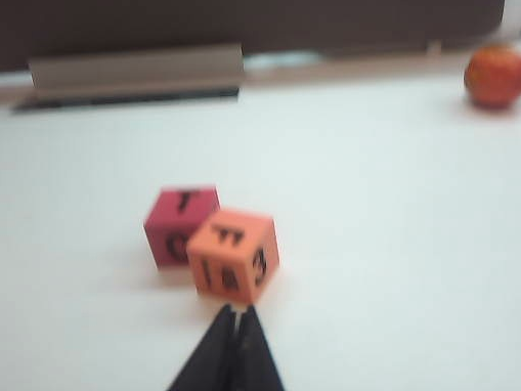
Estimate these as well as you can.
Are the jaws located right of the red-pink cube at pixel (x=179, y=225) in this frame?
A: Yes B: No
A

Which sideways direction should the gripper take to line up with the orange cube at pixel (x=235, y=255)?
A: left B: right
A

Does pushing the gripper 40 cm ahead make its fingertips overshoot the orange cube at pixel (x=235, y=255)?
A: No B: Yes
B

